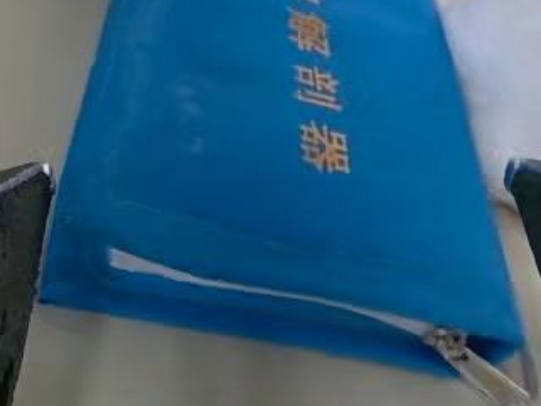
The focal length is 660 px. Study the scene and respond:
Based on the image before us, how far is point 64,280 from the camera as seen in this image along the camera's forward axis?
0.353 feet

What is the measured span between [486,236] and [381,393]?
37 mm

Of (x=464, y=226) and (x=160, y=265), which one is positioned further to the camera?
(x=464, y=226)

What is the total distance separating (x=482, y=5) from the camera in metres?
0.18

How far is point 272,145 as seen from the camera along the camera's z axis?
0.12 metres

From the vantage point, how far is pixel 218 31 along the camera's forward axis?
13.7cm

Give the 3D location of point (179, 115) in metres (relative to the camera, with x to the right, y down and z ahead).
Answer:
(-0.017, -0.016, 0.119)

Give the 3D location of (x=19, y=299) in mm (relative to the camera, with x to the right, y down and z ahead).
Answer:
(-33, 13, 85)

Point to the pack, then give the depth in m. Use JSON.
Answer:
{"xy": [278, 181], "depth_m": 0.119}

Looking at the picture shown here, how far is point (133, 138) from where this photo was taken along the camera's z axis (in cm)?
11.3

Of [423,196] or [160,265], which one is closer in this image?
[160,265]

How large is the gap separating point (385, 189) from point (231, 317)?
0.125ft

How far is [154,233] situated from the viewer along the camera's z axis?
105 millimetres

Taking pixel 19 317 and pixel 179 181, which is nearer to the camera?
pixel 19 317

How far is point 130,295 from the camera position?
0.11 meters

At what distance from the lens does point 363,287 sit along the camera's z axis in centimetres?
11.7

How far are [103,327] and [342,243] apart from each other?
4.4 centimetres

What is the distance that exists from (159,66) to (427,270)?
0.06 m
